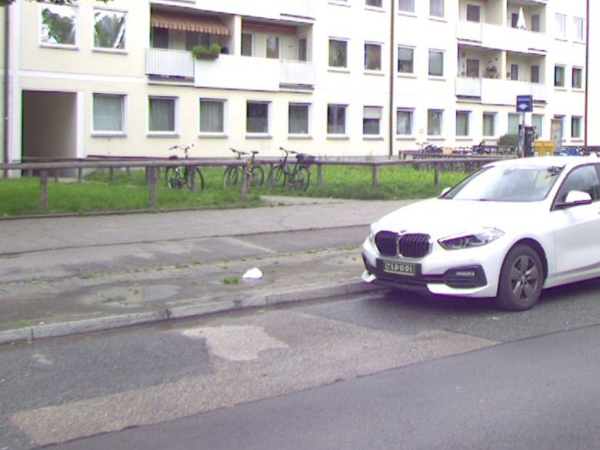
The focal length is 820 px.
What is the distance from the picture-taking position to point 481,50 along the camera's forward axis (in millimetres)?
44352

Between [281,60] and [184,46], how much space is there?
407cm

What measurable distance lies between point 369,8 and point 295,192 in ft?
66.6

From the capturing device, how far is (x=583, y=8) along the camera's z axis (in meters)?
48.1

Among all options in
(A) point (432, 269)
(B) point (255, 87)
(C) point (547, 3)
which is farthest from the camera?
(C) point (547, 3)

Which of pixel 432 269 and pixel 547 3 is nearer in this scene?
pixel 432 269

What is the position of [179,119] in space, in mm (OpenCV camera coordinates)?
(-4603, -3929, 31730)

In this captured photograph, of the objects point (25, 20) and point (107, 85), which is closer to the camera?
point (25, 20)

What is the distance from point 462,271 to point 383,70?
1246 inches

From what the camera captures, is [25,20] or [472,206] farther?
[25,20]

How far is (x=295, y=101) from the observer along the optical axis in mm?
35215

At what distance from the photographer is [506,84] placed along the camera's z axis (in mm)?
43815

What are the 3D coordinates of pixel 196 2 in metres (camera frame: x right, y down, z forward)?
(-4.01, -8.34, 31.51)

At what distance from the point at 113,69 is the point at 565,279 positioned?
24312mm

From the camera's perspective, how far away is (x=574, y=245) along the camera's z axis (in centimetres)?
824

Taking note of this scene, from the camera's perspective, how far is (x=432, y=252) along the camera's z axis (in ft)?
25.3

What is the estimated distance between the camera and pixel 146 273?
365 inches

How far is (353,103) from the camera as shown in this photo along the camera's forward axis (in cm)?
3715

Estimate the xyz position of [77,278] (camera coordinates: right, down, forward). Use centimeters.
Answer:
(-233, 53, 892)

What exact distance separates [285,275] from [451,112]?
3375 centimetres

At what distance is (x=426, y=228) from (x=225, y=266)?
2.80 metres

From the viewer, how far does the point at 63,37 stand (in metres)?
28.6

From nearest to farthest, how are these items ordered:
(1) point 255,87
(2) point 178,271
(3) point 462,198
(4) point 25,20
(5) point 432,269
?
(5) point 432,269 → (3) point 462,198 → (2) point 178,271 → (4) point 25,20 → (1) point 255,87
